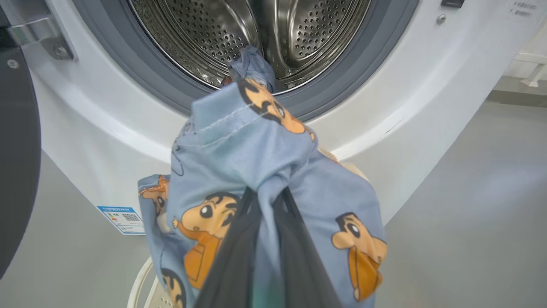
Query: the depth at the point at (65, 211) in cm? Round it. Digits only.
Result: 47
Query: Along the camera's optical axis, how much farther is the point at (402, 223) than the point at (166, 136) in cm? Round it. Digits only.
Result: 22
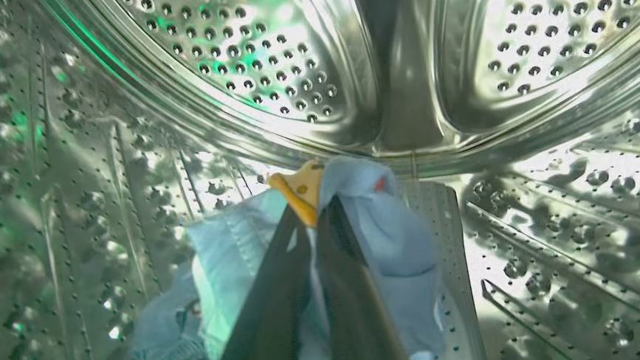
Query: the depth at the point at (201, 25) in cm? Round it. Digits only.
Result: 25
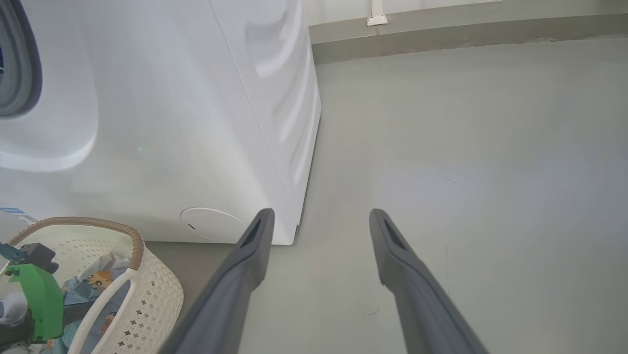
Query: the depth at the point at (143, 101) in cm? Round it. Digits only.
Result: 20
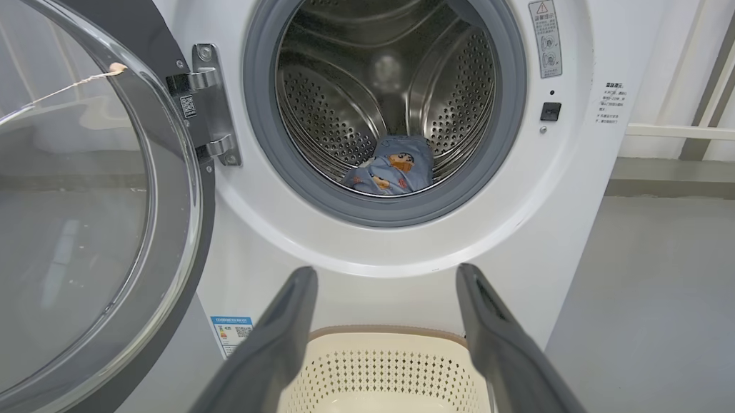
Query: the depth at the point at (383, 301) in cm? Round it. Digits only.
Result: 52
